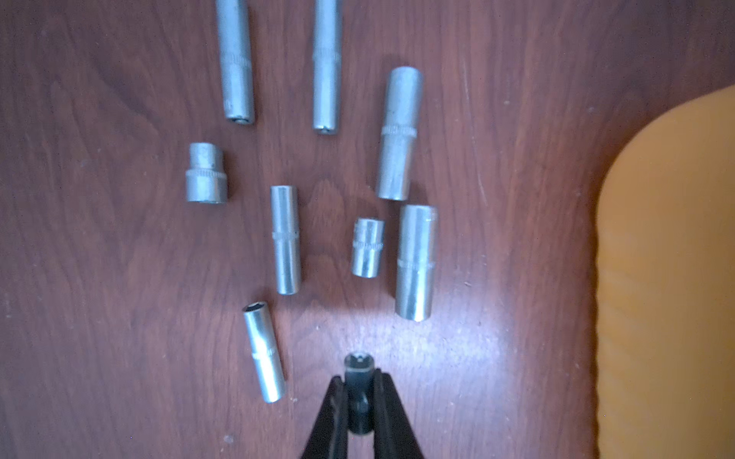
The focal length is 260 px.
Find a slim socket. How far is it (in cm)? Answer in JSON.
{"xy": [407, 80], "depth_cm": 10.2}
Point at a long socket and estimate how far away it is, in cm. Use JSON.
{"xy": [233, 27], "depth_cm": 10.3}
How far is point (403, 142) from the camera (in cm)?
10.6
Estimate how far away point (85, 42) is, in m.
0.11
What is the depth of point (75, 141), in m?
0.12
